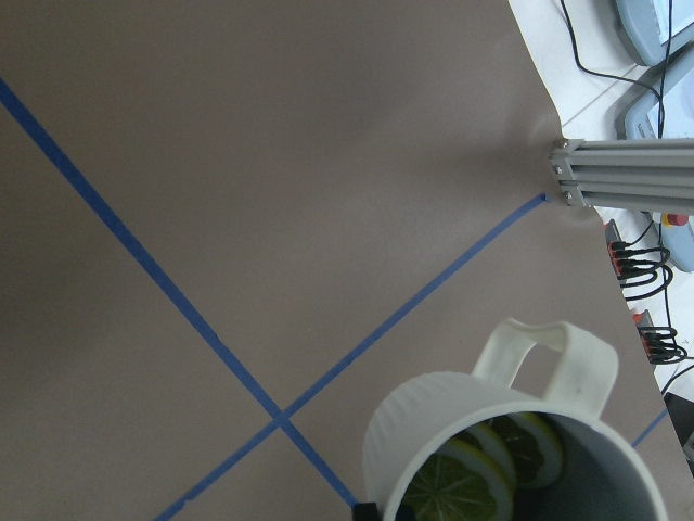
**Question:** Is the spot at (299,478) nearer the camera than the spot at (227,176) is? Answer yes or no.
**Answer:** No.

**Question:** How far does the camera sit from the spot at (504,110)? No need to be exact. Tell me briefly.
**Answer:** Estimated at 49 centimetres.

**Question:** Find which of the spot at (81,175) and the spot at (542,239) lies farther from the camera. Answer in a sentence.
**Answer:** The more distant is the spot at (542,239).

